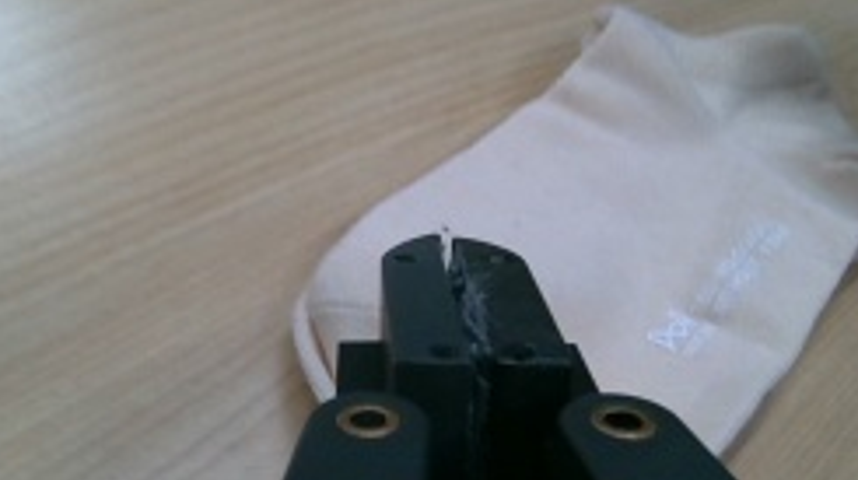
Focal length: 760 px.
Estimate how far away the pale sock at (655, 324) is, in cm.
16.8
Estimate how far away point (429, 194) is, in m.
0.168
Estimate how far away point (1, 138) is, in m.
0.156
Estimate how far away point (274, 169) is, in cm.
16.8
